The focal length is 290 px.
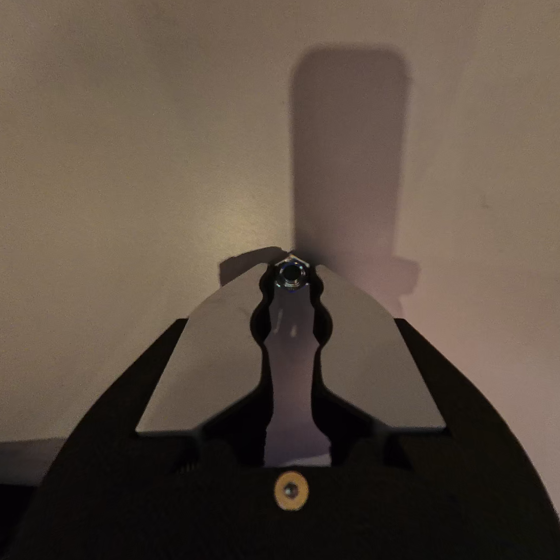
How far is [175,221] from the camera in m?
0.142

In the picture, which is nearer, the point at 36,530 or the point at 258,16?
the point at 36,530

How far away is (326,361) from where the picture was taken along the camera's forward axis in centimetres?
7.9

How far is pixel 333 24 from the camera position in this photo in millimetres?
117

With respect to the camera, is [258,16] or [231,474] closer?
[231,474]

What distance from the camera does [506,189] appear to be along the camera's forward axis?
132mm

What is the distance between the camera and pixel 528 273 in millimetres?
144

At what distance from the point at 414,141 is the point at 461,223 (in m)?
0.045

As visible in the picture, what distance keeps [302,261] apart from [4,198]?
0.137 meters

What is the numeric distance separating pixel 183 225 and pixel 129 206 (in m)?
0.025

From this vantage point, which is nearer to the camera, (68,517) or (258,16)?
(68,517)

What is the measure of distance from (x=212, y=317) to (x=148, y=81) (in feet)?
0.334

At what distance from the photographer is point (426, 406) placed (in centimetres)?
6.6

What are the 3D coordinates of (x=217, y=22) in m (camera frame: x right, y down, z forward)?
(-0.024, -0.100, 0.118)

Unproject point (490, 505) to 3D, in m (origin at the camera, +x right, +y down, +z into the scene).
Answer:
(0.037, 0.040, 0.049)

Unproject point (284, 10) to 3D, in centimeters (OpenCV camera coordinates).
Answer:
(0.2, -10.4, 11.6)

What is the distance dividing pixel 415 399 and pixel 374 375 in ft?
0.036

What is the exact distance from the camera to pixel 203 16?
118 mm

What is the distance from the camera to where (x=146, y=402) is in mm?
71

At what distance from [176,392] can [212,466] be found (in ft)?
0.071

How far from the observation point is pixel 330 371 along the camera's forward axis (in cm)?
7.6
